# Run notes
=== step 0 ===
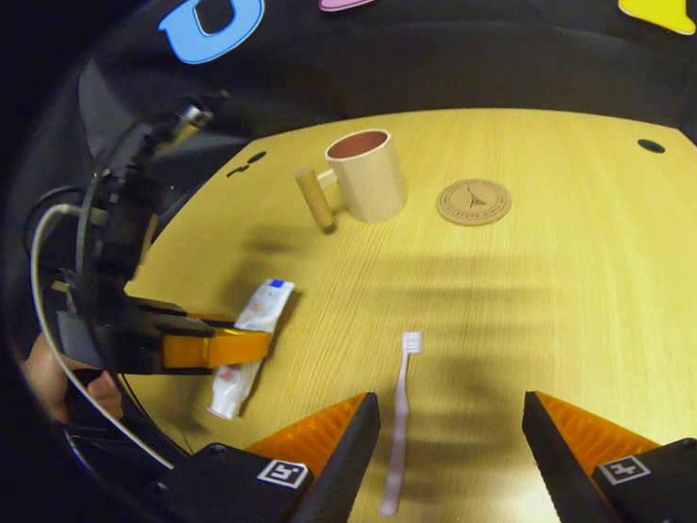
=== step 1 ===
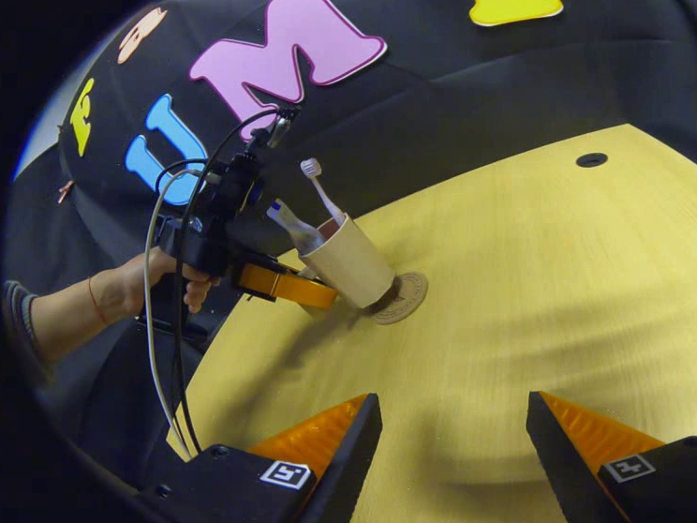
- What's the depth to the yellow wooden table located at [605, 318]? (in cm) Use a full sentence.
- The yellow wooden table located at [605, 318] appears at a camera distance of 17.6 cm.
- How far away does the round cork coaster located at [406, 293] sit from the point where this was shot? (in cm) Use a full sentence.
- Seen from the camera, the round cork coaster located at [406, 293] lies at a depth of 38.9 cm.
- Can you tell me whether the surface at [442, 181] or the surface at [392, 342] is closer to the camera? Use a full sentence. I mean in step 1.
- Of the surface at [442, 181] and the surface at [392, 342], nearest the camera position is the surface at [392, 342].
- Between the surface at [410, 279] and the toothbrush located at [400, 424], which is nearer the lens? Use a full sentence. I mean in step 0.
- Weighing the toothbrush located at [400, 424] against the surface at [410, 279] for camera distance, the nearer is the toothbrush located at [400, 424].
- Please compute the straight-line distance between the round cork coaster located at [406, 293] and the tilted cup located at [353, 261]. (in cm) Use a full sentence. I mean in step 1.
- The straight-line distance between the round cork coaster located at [406, 293] and the tilted cup located at [353, 261] is 9.1 cm.
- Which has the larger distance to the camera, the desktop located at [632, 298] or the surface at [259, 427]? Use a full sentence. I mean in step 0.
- For the desktop located at [632, 298] versus the surface at [259, 427], the deeper object is the surface at [259, 427].
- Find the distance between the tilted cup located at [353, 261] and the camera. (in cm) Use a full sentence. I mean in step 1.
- The estimated depth of the tilted cup located at [353, 261] from the camera is 35.5 cm.
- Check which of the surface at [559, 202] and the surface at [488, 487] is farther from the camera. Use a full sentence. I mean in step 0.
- When the surface at [559, 202] and the surface at [488, 487] are compared by camera distance, the farther is the surface at [559, 202].
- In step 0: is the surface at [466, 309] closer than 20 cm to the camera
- No
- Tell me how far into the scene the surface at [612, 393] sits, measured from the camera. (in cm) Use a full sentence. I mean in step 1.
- From where the picture was taken, the surface at [612, 393] is about 13.0 cm away.
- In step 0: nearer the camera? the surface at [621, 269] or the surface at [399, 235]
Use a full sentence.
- Between the surface at [621, 269] and the surface at [399, 235], the one that comes first in depth is the surface at [621, 269].
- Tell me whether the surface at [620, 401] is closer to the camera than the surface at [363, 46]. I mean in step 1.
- Yes
